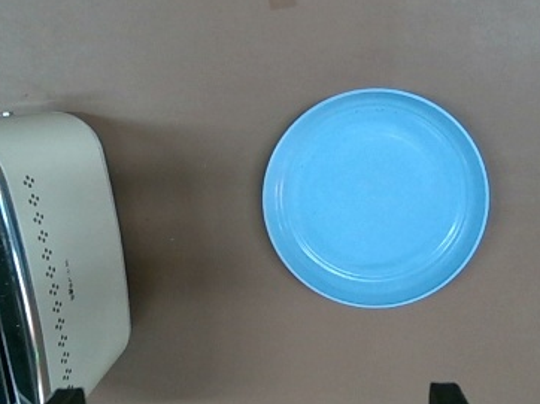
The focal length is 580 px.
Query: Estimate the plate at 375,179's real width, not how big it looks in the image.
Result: 20.0 centimeters
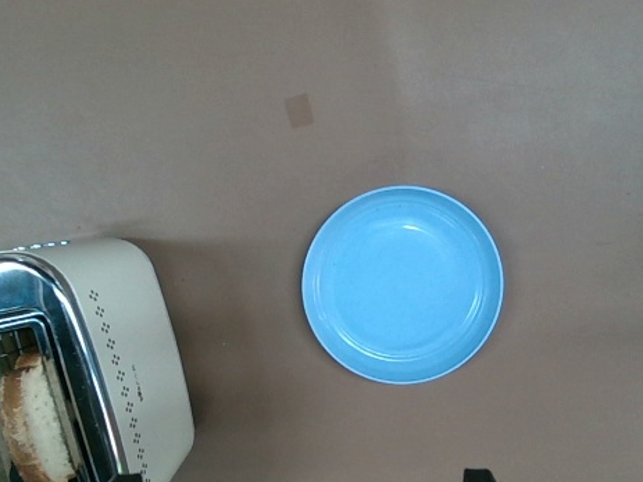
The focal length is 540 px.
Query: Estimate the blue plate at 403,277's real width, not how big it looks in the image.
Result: 20.1 centimeters
